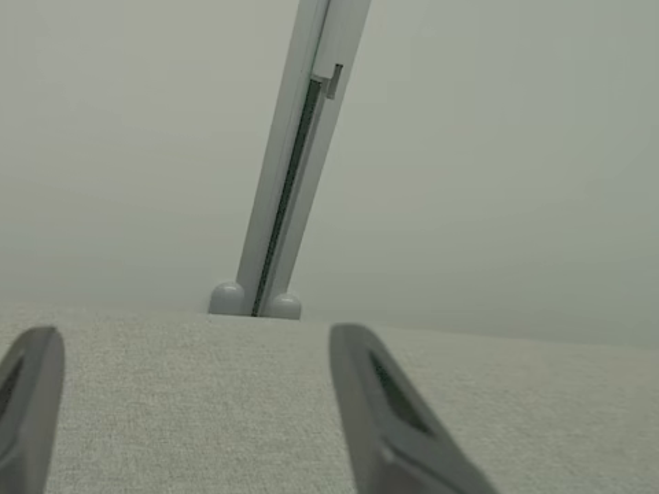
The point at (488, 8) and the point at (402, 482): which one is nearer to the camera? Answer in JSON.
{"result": "point at (402, 482)"}
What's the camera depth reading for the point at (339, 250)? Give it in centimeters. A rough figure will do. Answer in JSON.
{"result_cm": 81}
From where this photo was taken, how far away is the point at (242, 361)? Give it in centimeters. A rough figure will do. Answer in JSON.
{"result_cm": 41}
